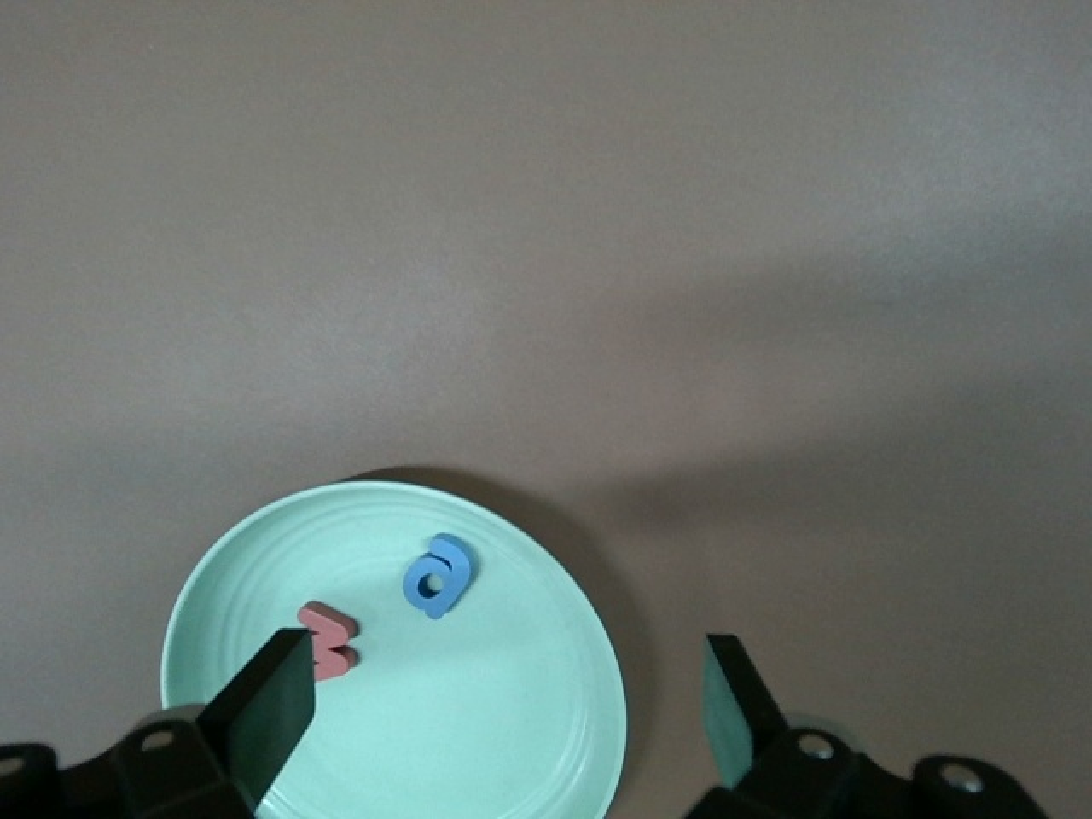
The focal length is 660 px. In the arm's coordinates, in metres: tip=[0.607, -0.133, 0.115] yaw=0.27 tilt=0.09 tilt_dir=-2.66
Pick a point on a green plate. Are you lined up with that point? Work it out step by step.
Green plate: pixel (563, 753)
Going straight down, the gripper lands at: (547, 550)
Error right in the picture: about 0.004 m
Error up in the picture: about -0.099 m
Picture right, in the arm's axes = (cos(yaw), sin(yaw)) = (cos(0.27), sin(0.27)) = (0.964, 0.267)
Picture up, in the arm's axes = (-sin(yaw), cos(yaw)) = (-0.267, 0.964)
Move = error right * picture right + error up * picture up = 0.004 * (0.964, 0.267) + (-0.099) * (-0.267, 0.964) = (0.030, -0.094) m
New position = tip + move = (0.607, -0.133) + (0.030, -0.094) = (0.637, -0.227) m
Length of the move = sqrt(0.030^2 + (-0.094)^2) = 0.099 m
Lined up (within 0.02 m)? 0.099 >= 0.02, so no
